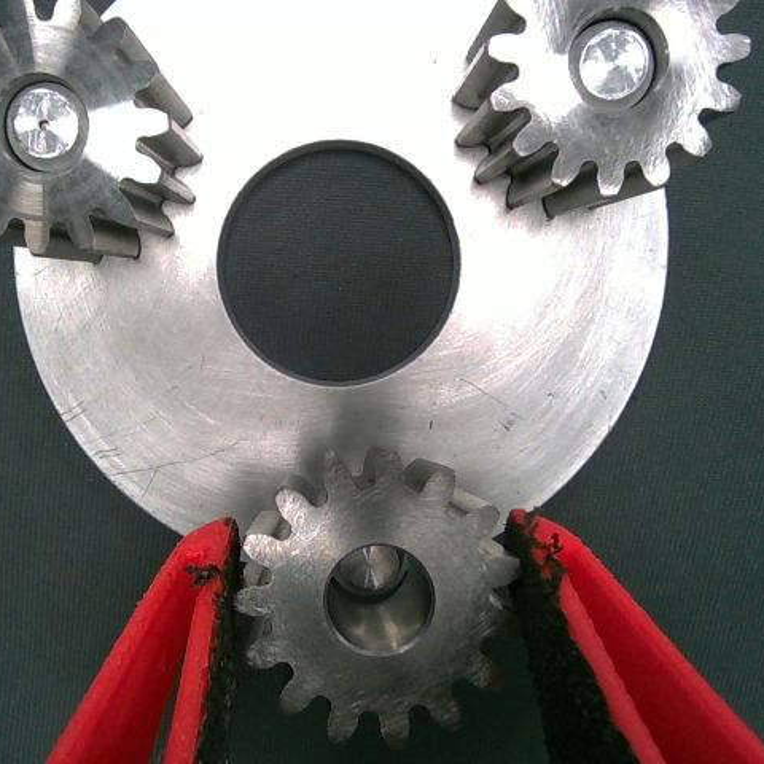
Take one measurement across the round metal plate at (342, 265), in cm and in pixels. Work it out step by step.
Real size: about 13.7 cm
Endpoints: (16, 265), (666, 265)
Apparent size = 666 - 16 = 650 px
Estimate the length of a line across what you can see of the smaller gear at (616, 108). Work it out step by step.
Real size: about 4.2 cm
Endpoints: (473, 108), (736, 108)
Apparent size = 736 - 473 = 263 px
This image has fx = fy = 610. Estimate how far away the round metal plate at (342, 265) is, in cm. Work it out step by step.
Depth = focal length * real size / apparent size = 610 * 13.7 / 650 = 12.9 cm
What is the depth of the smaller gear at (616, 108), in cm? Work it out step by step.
Depth = focal length * real size / apparent size = 610 * 4.2 / 263 = 9.7 cm
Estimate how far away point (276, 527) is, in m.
0.091
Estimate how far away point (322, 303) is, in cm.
13.3
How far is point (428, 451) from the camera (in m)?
0.133
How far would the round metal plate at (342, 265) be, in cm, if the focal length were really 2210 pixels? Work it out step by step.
Depth = focal length * real size / apparent size = 2210 * 13.7 / 650 = 46.6 cm
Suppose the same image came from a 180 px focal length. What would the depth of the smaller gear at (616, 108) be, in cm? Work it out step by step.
Depth = focal length * real size / apparent size = 180 * 4.2 / 263 = 2.9 cm
